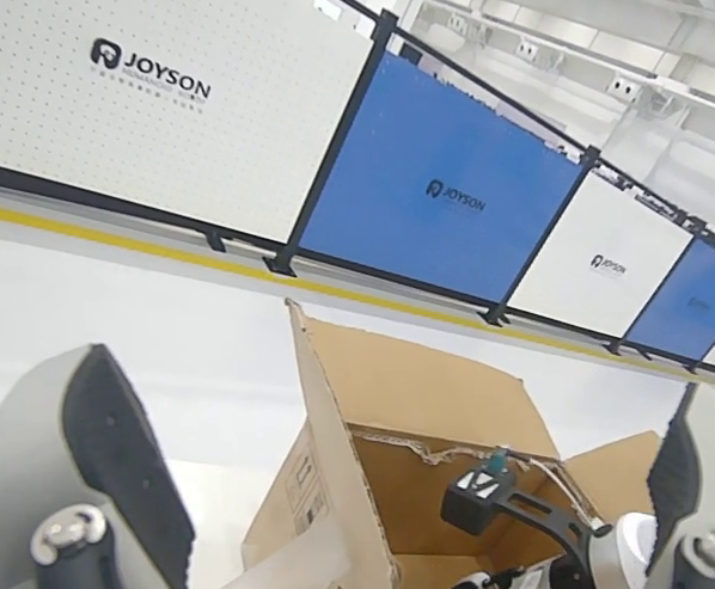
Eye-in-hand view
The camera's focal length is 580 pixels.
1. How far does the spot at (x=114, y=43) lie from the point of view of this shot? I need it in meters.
2.044 m
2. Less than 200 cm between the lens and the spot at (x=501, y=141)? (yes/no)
No
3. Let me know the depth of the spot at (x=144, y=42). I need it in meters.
2.071 m
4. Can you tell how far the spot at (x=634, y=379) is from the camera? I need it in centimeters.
389.0 cm
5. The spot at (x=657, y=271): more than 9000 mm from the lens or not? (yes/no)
No
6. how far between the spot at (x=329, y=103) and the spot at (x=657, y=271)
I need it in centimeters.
267.1 cm
